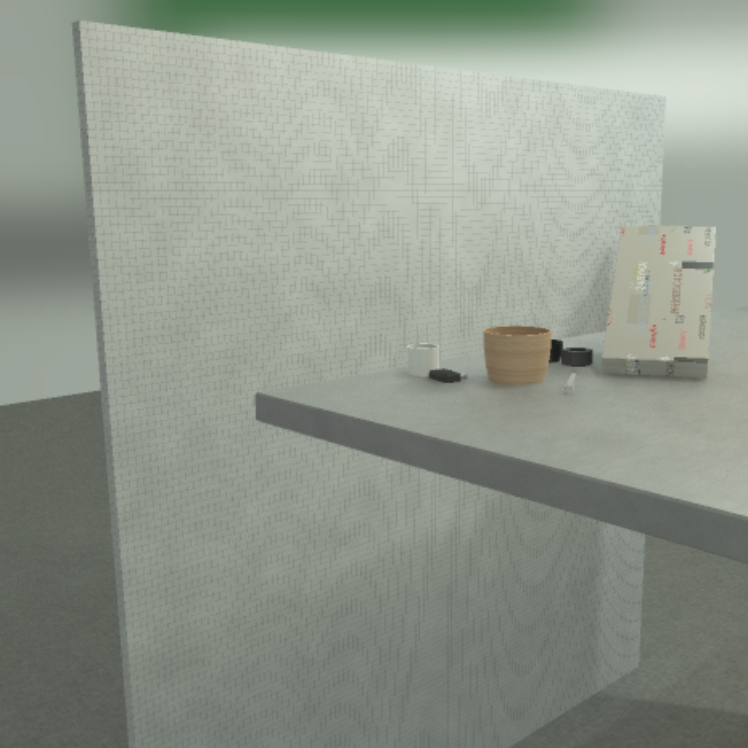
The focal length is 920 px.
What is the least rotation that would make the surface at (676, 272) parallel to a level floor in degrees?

39

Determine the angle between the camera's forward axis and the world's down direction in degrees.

79

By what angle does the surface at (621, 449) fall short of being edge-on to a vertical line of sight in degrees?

90

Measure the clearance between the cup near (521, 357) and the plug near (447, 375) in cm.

2.2

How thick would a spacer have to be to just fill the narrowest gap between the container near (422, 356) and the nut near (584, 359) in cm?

15.1

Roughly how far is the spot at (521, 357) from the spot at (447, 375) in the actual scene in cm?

7.9

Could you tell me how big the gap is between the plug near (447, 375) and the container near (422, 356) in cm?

1.0

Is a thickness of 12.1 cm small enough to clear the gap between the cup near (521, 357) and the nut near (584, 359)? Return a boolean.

false

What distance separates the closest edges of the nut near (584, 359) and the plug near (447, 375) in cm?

14.7

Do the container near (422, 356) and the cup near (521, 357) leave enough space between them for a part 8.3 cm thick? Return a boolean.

false

